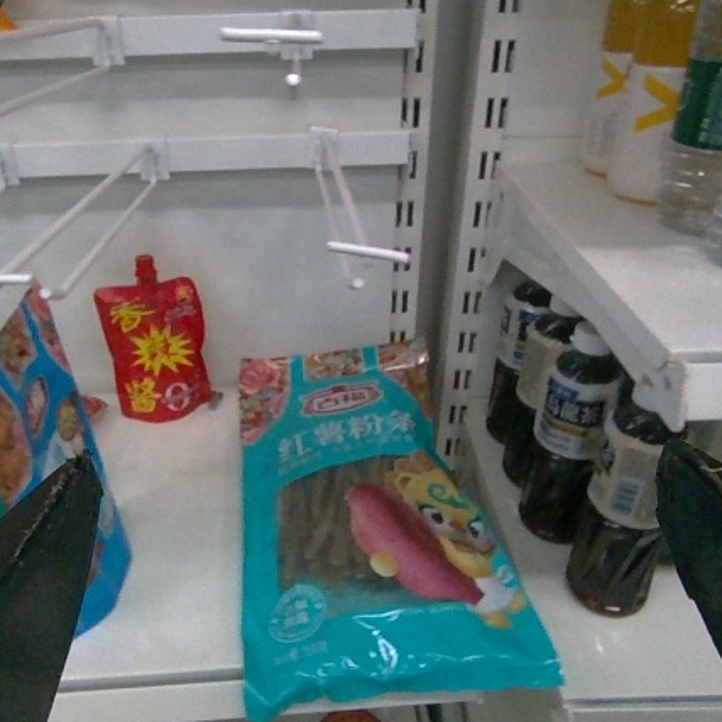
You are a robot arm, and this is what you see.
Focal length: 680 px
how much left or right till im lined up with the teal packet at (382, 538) 0.045m right
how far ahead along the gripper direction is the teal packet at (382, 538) ~0.271m
